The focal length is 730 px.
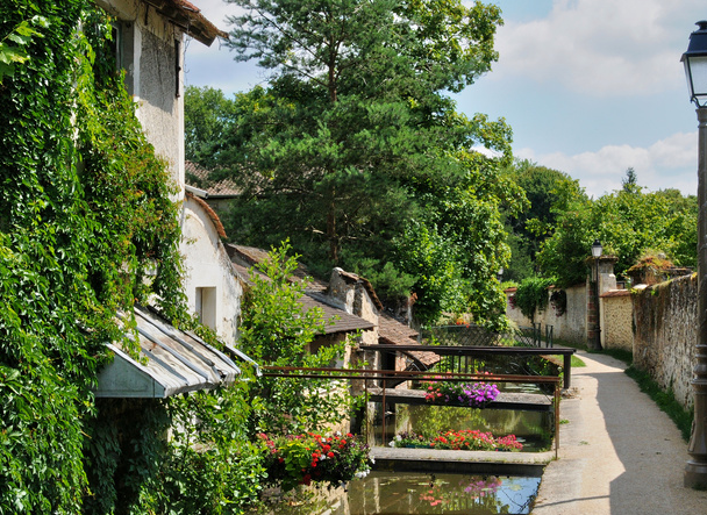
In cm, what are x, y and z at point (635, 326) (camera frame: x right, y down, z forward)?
(832, 202, 2131)

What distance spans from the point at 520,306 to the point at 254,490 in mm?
37627

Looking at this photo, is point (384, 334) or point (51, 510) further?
point (384, 334)

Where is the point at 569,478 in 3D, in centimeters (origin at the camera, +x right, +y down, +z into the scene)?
(272, 278, 911)

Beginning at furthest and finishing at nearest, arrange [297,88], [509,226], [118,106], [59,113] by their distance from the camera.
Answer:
[509,226] > [297,88] > [118,106] > [59,113]

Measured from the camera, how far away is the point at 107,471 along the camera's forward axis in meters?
5.85

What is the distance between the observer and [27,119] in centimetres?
492

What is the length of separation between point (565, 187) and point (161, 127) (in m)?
37.3

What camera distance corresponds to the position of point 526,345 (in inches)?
1022

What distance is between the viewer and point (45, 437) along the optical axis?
4.77 metres

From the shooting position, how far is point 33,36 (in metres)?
5.00

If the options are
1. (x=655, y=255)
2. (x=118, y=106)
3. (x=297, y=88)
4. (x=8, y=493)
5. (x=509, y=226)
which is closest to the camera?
(x=8, y=493)

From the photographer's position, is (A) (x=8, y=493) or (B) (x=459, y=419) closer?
(A) (x=8, y=493)

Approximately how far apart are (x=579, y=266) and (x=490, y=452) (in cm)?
2376

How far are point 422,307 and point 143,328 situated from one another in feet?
55.3

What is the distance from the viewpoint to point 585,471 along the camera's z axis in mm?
9428

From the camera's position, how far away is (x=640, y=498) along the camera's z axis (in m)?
7.93

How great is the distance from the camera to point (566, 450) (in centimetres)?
1085

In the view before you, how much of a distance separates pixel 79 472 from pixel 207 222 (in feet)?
15.0

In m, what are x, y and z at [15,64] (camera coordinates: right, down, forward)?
(-2.23, -1.28, 4.82)

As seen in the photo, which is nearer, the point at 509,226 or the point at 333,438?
the point at 333,438

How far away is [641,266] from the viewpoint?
971 inches

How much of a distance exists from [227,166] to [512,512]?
13.2 metres
